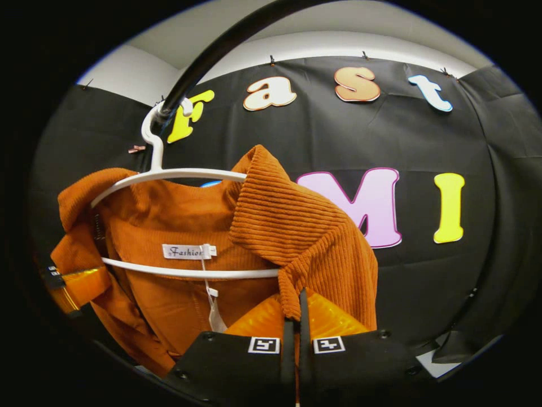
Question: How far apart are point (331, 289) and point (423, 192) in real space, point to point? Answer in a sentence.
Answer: distance from point (331, 289) to point (423, 192) is roughly 61.2 centimeters

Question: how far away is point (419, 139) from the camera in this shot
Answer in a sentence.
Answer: Measured from the camera, point (419, 139) is 47.9 centimeters away.

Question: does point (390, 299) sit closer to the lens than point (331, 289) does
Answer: No

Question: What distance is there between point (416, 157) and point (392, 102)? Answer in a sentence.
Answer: distance from point (416, 157) to point (392, 102) is roughly 29.4 centimeters

